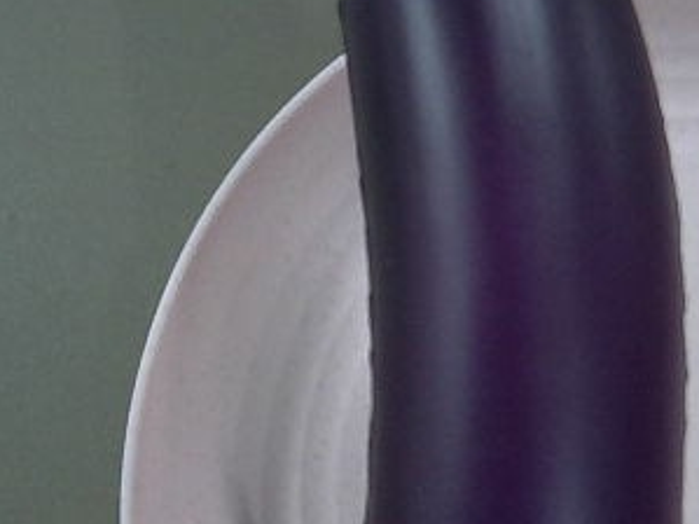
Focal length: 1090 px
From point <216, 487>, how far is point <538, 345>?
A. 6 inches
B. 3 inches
A
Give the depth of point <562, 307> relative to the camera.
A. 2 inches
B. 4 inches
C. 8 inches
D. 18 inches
B
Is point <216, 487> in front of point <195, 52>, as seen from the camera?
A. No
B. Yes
B
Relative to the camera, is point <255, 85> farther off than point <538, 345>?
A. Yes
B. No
A
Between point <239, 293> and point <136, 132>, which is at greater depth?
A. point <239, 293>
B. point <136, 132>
B
